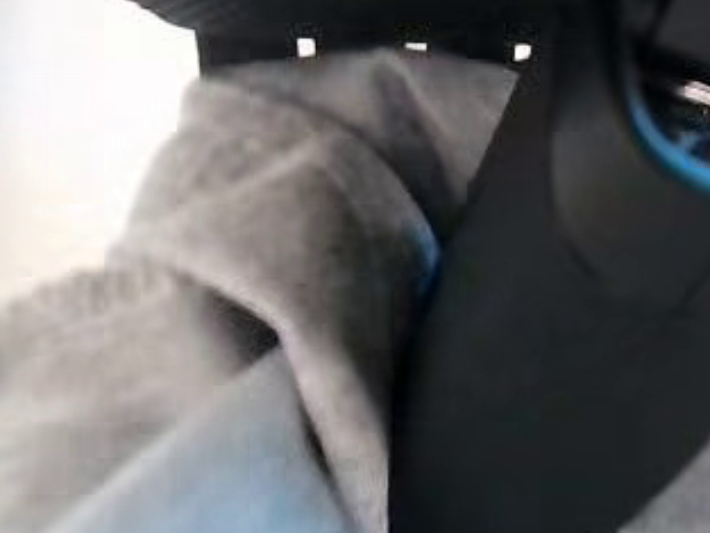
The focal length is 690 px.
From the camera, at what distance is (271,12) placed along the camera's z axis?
0.251 ft

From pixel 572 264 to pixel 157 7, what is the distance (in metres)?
0.055

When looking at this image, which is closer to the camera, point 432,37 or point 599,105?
point 599,105

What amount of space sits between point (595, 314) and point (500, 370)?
1.3 cm

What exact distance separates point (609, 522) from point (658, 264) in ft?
0.124

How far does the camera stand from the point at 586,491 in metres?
0.076

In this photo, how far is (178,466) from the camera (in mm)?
76

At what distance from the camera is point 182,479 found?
7.5 centimetres

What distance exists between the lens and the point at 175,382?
0.284ft

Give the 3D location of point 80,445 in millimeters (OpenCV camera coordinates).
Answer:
(-31, 20, 82)

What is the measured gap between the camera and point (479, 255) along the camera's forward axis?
71 millimetres

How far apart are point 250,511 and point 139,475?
0.012 metres

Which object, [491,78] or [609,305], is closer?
[609,305]

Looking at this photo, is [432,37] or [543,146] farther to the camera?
[432,37]

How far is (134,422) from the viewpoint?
84mm

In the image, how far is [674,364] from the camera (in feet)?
0.212

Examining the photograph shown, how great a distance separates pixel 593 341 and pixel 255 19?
5.1cm

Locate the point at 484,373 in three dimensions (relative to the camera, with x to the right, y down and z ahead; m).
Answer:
(0.014, 0.012, 0.074)

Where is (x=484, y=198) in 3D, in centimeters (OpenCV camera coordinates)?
(1.3, -0.7, 7.0)

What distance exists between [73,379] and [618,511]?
0.068m

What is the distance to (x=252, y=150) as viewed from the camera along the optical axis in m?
0.098
